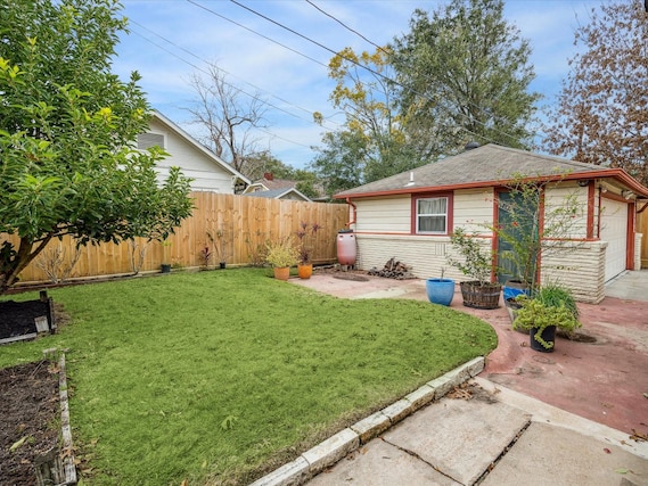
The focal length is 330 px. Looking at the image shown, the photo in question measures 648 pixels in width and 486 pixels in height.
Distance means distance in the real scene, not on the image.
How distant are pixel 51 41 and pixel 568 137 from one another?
1937cm

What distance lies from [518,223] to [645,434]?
15.6 feet

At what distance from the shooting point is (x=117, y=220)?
3782 millimetres

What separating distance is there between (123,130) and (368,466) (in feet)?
13.7

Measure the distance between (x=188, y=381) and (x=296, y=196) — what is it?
17536 millimetres

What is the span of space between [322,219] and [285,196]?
9603mm

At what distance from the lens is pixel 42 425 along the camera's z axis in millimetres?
2168

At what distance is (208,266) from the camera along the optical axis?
26.9 ft

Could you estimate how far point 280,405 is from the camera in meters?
2.44

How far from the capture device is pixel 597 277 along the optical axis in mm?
5853

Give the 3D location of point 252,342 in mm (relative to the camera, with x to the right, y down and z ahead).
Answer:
(-795, 1099, 3717)

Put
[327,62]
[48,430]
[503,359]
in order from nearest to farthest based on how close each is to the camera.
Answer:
[48,430]
[503,359]
[327,62]

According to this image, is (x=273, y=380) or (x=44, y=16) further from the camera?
(x=44, y=16)

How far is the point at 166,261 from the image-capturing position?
299 inches

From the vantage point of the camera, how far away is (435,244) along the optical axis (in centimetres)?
813

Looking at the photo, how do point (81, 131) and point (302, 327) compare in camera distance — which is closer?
point (81, 131)

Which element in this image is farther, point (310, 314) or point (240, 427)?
point (310, 314)

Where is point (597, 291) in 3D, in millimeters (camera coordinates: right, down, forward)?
(4850, 868, 5911)

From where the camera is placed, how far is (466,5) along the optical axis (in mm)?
17537

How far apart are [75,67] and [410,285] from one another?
22.2ft

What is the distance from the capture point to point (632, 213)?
1003cm

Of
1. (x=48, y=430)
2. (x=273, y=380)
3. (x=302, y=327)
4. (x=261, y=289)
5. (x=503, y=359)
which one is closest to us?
(x=48, y=430)

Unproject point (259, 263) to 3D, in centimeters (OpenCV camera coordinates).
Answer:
(-174, 55, 900)
